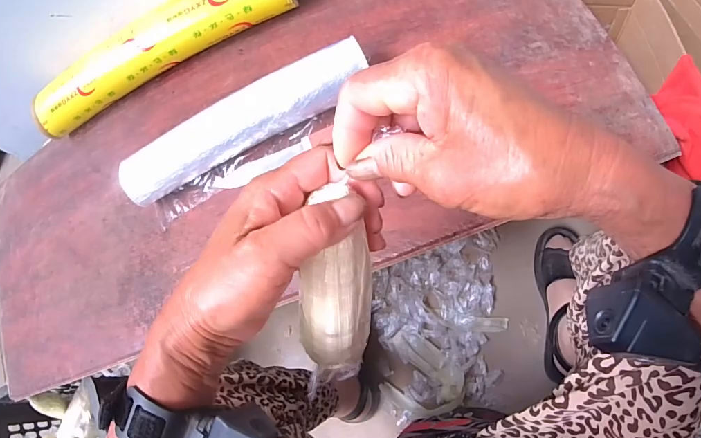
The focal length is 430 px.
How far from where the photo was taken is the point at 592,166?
0.14 meters

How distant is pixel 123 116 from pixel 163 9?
0.17 meters

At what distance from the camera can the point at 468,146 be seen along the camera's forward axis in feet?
0.50

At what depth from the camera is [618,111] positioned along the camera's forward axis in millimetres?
391

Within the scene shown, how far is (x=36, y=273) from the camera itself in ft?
1.69

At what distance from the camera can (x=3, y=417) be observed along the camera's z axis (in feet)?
1.73

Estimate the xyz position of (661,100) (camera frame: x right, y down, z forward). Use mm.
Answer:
(432, -183, 467)

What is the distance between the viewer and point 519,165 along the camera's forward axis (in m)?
0.15

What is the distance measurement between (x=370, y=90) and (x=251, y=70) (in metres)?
0.38

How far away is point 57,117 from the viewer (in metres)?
0.50

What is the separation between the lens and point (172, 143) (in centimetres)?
42.9

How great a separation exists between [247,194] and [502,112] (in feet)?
0.42

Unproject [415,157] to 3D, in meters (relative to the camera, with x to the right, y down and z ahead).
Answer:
(0.027, -0.026, 0.178)

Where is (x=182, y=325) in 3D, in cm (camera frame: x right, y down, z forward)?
(-8.5, 5.2, 19.9)

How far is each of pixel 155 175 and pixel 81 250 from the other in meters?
0.19

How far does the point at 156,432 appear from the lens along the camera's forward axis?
192 millimetres

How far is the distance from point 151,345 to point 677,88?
65.4 cm
